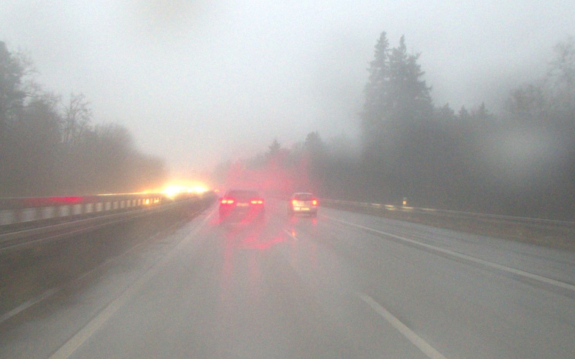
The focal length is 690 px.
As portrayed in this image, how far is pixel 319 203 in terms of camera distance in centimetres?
4177

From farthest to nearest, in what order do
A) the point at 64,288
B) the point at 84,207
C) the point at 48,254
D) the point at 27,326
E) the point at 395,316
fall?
1. the point at 84,207
2. the point at 48,254
3. the point at 64,288
4. the point at 395,316
5. the point at 27,326

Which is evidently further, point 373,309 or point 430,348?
point 373,309

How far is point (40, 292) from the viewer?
9134 mm

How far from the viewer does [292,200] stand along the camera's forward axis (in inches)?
1637

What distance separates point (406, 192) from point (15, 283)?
34.4 meters

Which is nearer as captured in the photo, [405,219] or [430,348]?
[430,348]

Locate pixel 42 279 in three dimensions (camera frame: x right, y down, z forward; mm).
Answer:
(-3493, 1364, 9761)

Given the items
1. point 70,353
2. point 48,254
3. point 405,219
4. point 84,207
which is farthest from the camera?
point 405,219

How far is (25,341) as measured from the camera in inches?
281

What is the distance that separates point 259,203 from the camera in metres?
27.0

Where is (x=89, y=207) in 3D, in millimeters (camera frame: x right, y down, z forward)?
(-5078, 679, 17604)

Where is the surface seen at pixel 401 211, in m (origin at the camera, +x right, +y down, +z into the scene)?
(6.86, 1.86, 42.30)

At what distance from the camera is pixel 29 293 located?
9121mm

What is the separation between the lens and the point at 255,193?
88.2ft

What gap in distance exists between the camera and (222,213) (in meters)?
26.8

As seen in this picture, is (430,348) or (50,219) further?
(50,219)

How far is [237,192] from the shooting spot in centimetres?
2684

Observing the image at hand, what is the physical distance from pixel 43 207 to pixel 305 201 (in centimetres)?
2856

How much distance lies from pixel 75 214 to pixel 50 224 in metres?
1.91

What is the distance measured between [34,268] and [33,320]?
3.38m

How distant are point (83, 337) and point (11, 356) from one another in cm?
79

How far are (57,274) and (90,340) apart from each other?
11.3 feet
